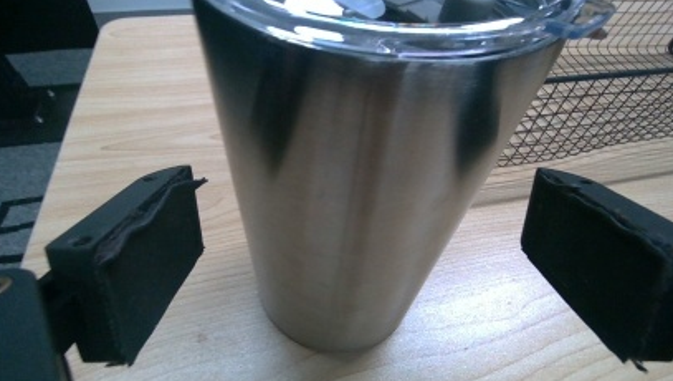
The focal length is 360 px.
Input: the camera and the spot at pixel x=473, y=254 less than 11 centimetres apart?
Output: No.
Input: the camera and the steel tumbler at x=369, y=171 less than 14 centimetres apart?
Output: Yes.
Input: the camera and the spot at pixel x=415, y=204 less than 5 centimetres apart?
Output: No.
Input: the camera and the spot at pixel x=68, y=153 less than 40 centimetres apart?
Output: Yes.
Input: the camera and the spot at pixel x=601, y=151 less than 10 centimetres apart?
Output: No.
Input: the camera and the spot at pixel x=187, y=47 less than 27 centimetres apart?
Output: No.
